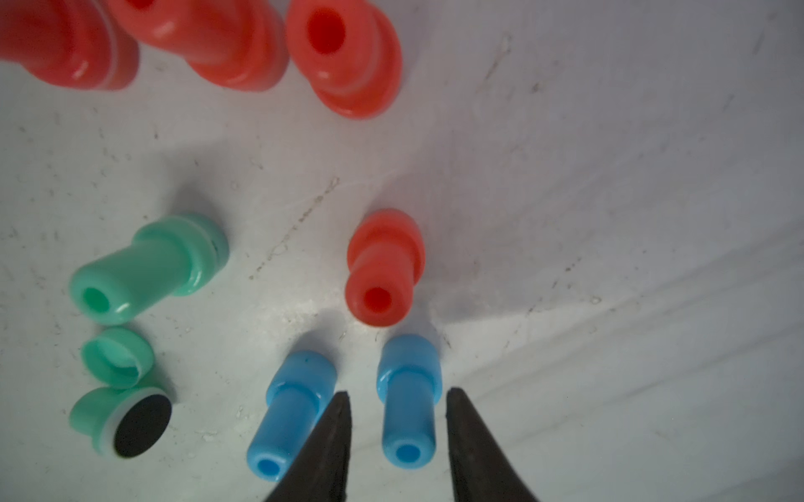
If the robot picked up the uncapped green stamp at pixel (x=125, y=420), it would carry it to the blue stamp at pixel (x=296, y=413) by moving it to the right in the frame.
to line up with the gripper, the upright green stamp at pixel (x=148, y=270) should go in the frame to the right.
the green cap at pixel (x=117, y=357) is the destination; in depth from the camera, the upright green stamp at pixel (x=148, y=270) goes farther
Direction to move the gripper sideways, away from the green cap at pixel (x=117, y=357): right.
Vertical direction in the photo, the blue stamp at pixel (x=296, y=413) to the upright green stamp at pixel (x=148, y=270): up.
